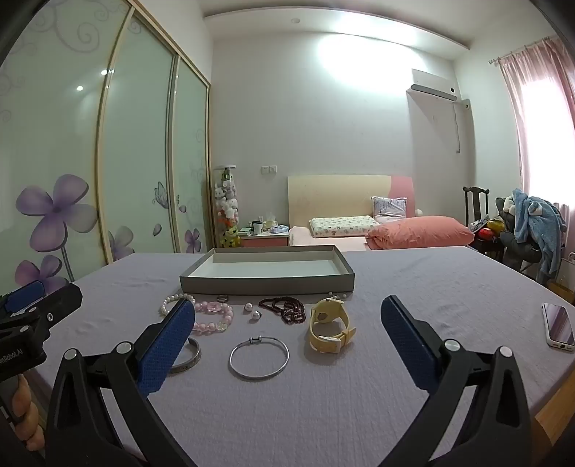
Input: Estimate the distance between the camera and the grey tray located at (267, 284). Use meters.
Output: Approximately 0.37 meters.
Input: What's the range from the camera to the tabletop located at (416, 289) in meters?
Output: I'd say 0.35 meters.
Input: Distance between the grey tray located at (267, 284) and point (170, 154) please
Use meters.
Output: Best guess: 1.56 meters.
